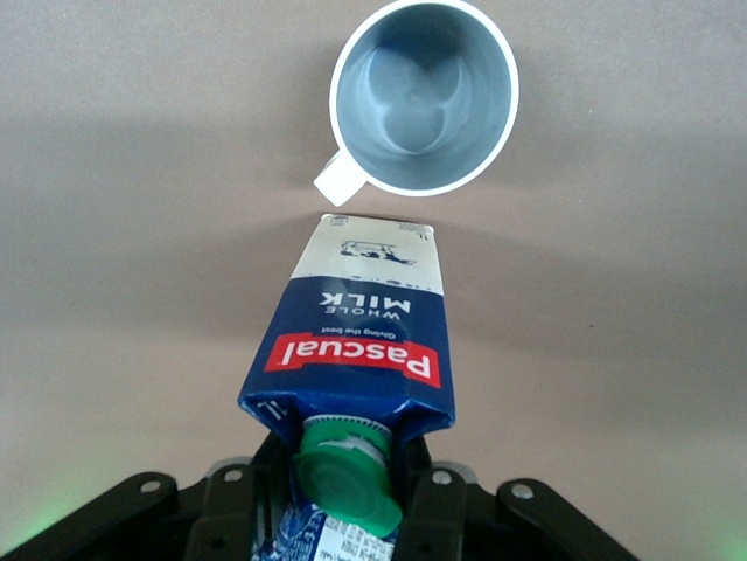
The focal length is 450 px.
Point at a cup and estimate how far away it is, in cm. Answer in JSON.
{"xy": [424, 95], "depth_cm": 27.8}
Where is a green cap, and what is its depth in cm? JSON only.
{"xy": [347, 472], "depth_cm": 12.4}
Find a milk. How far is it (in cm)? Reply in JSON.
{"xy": [351, 339], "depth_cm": 15.1}
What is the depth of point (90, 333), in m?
0.36
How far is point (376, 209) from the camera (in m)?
0.31
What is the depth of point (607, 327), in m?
0.35
